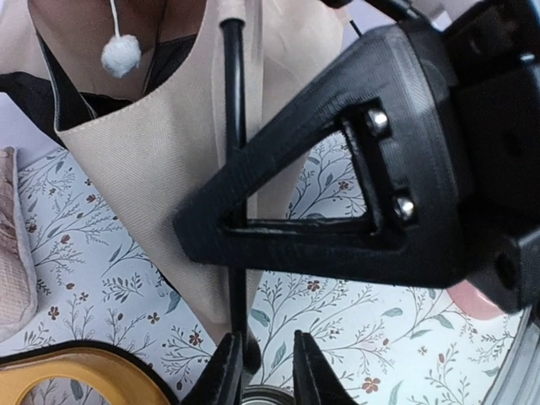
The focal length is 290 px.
The distance from the camera to the point at (391, 167) is 6.1cm.
The point at (72, 323) and the point at (82, 335) sit about 2.0cm from each other.
The point at (159, 109) has a depth from the camera of 9.2cm.
The camera is separated from the point at (82, 335) by 24.0cm.
The point at (429, 316) appears at a camera distance of 26.8cm.
The camera's distance to the point at (134, 246) comes out to 32.0cm.
